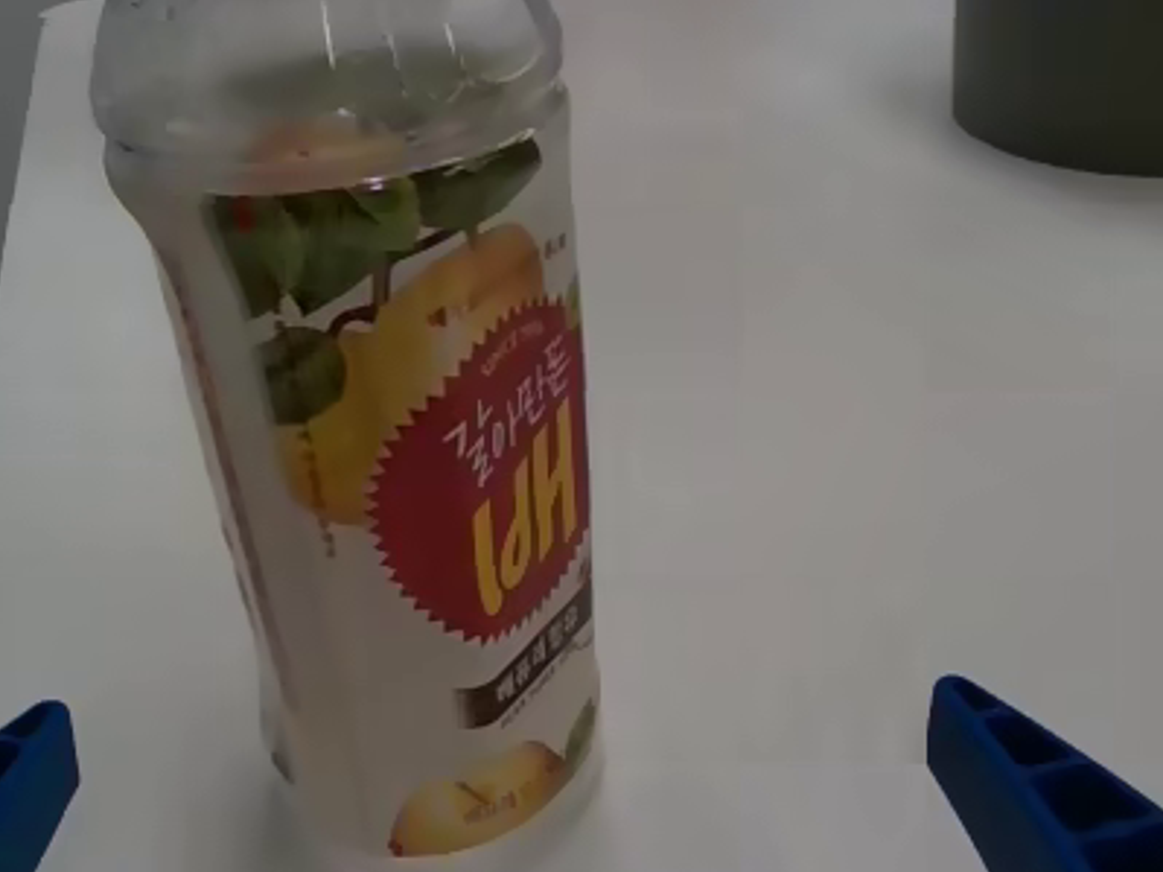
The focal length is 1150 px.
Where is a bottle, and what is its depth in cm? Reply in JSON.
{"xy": [345, 135], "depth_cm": 13.8}
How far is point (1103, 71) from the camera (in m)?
0.45
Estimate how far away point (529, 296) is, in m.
0.17
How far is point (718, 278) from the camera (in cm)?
41.8
